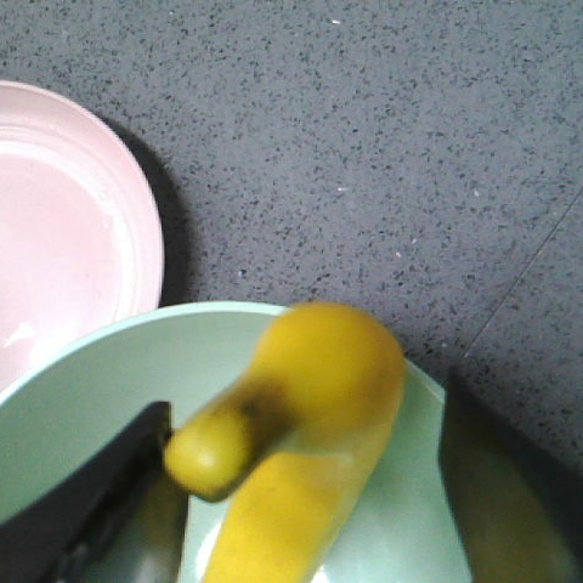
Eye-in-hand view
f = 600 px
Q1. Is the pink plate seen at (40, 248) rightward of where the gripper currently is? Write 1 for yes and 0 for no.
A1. 0

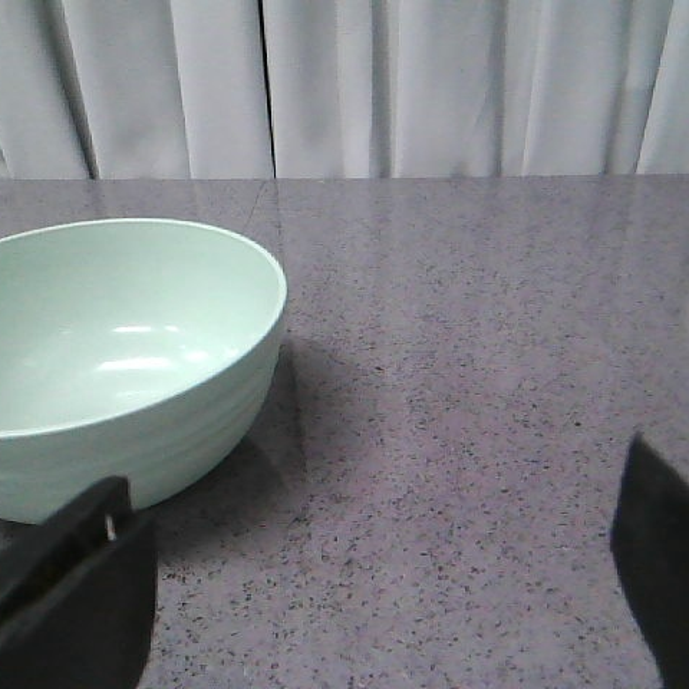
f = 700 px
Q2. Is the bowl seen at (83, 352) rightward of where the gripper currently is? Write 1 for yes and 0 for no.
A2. 0

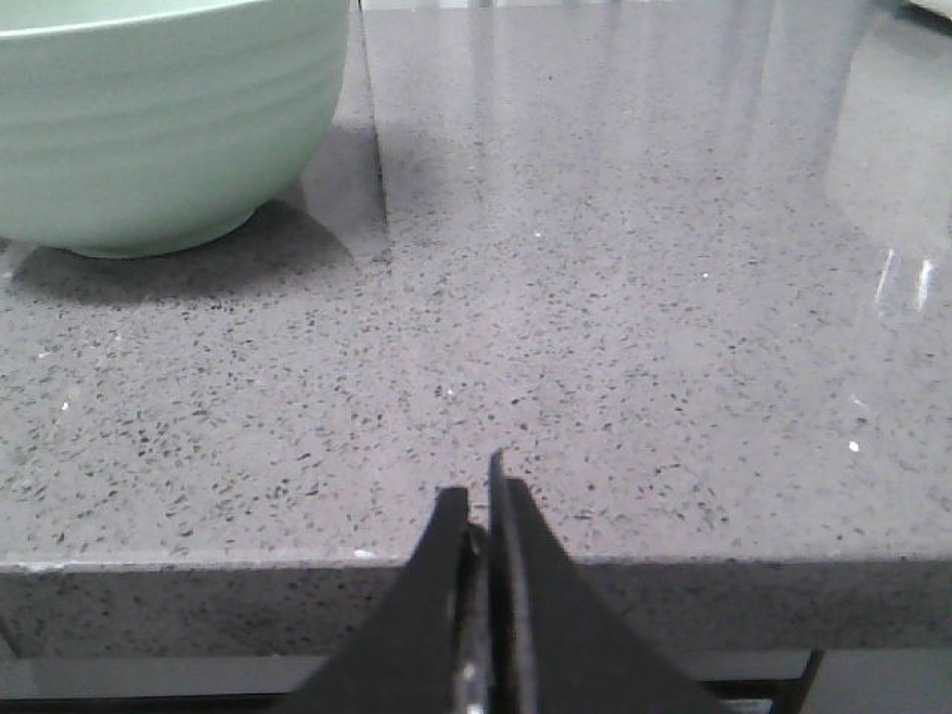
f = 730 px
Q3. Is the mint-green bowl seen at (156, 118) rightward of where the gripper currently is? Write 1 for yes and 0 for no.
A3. 0

